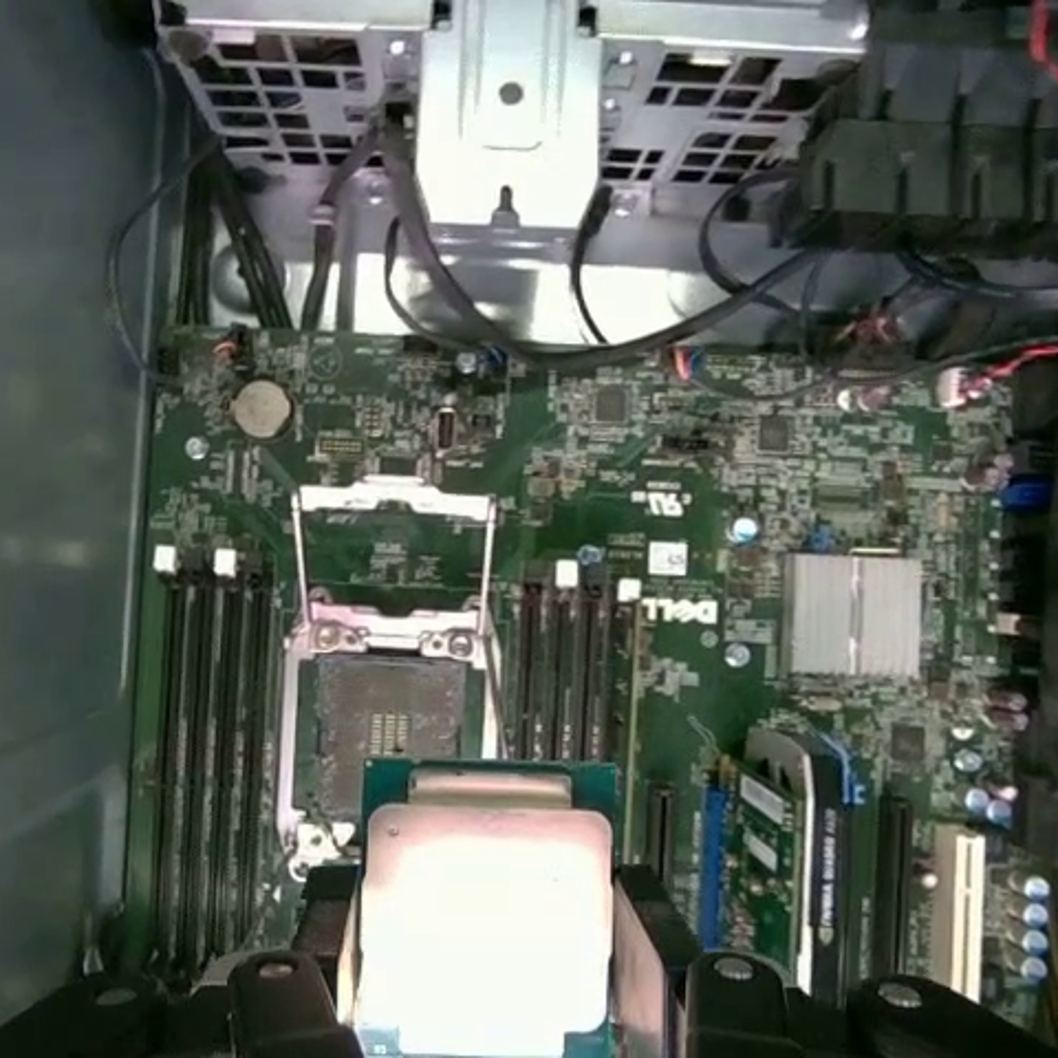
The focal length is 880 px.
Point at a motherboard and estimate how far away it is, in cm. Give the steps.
Position in the image: (422, 552)
Edges: (140, 646), (1011, 697)
Apparent size = √((1011 − 140)² + (697 − 646)²) = 872 px
Actual size ≈ 30.4 cm
Distance = focal length × actual size / apparent size = 880 × 30.4 / 872 = 30.7 cm
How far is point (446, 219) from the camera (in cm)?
23.0
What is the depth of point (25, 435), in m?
0.220
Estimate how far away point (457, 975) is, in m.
0.146
